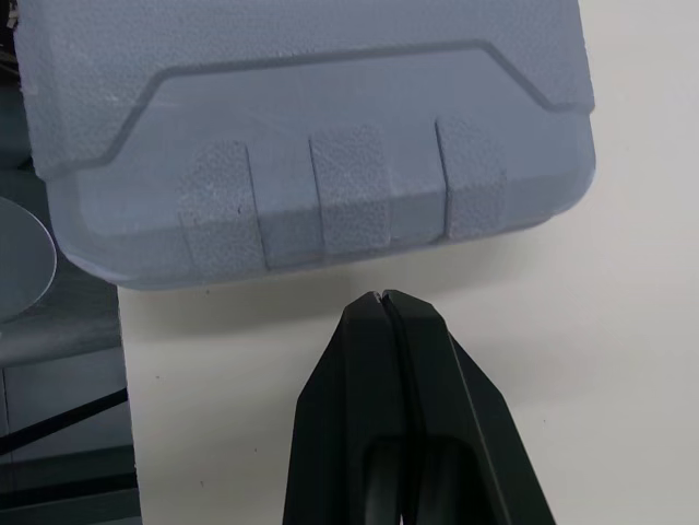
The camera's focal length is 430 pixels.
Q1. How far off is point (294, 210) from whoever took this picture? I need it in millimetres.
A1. 76 mm.

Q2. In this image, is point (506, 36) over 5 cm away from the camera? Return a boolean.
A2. True

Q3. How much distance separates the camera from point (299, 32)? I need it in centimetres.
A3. 7.6 cm.

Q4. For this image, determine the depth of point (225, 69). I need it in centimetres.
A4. 7.5 cm.

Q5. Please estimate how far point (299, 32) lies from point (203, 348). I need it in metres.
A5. 0.083 m.

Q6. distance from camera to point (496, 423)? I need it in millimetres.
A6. 61 mm.

